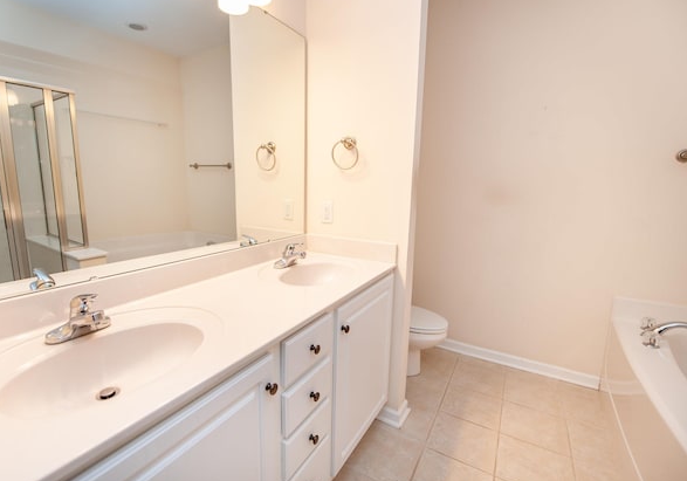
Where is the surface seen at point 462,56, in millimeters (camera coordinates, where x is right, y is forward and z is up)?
(781, 2092, 1212)

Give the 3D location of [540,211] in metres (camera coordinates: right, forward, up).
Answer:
(1.22, 2.03, 0.19)

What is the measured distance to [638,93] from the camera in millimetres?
1732

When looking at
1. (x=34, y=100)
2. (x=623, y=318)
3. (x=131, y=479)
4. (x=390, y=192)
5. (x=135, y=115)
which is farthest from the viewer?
(x=623, y=318)

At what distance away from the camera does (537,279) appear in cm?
209

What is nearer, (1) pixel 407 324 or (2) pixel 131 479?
(2) pixel 131 479

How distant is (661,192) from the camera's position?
175 cm

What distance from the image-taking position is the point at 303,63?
165 cm

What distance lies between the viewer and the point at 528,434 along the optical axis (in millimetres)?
1658

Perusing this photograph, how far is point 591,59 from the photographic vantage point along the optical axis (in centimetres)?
180

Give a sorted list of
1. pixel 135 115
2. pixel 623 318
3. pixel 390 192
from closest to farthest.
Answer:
pixel 135 115 < pixel 390 192 < pixel 623 318

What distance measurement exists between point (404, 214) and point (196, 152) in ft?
3.11

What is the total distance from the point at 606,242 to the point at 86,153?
252 cm

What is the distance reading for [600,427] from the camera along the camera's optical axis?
172cm

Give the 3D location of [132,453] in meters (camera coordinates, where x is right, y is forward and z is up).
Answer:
(-0.35, 0.52, -0.35)

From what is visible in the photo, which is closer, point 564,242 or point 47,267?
point 47,267

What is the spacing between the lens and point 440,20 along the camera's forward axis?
2.11m

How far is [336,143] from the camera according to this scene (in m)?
1.63

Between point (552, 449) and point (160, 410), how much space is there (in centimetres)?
180

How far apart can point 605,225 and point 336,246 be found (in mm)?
1560

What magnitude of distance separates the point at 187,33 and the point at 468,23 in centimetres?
175

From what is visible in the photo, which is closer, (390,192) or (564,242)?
(390,192)

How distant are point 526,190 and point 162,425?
2.18 meters
